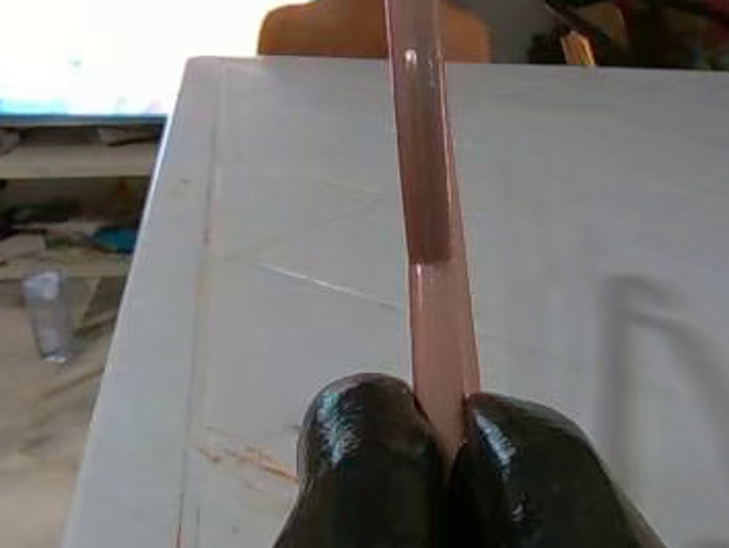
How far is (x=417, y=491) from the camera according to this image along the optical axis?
7.1 centimetres

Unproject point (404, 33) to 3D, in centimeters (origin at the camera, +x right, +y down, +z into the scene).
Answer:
(0.5, -3.1, 11.1)

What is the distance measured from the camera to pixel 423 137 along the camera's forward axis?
0.107m

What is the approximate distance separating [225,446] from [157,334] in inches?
2.93

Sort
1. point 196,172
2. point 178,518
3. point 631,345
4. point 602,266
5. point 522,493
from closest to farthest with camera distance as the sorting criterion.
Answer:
point 522,493, point 178,518, point 631,345, point 602,266, point 196,172

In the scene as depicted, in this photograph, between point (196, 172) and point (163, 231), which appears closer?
point (163, 231)

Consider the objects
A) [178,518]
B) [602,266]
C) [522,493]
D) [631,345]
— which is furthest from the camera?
[602,266]

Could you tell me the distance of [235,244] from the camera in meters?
0.367

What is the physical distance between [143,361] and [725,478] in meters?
0.179

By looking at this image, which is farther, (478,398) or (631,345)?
(631,345)

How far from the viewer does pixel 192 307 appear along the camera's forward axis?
0.309 m

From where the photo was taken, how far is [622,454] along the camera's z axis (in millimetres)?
223

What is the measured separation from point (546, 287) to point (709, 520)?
0.446ft

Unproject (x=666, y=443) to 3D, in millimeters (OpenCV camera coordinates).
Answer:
(85, 48, 229)

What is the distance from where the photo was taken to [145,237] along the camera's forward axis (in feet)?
1.236

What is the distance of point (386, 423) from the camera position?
0.080 meters

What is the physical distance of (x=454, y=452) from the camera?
8.8cm

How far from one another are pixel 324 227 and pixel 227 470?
18.2 cm

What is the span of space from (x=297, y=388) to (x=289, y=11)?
2.508 feet

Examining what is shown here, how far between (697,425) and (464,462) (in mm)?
178

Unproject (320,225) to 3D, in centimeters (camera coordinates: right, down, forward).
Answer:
(-2.0, -2.1, 38.5)

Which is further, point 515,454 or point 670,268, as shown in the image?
point 670,268

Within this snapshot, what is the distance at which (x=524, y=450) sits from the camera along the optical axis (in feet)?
0.245
